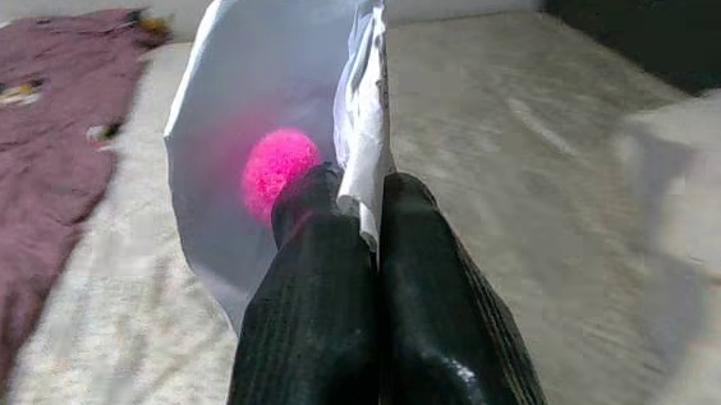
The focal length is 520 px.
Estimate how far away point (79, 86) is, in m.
1.122
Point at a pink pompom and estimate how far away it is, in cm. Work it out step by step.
Location: (284, 153)
Endpoints: (245, 204), (304, 133)
Apparent size = sqrt((304 - 245)^2 + (204 - 133)^2) = 92 px
Physical size: about 2.1 cm
Depth = focal length * physical size / apparent size = 520 * 2.1 / 92 = 11.9 cm
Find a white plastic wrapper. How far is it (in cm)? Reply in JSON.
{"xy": [289, 58], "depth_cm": 12.2}
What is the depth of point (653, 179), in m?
0.682
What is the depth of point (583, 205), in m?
0.758
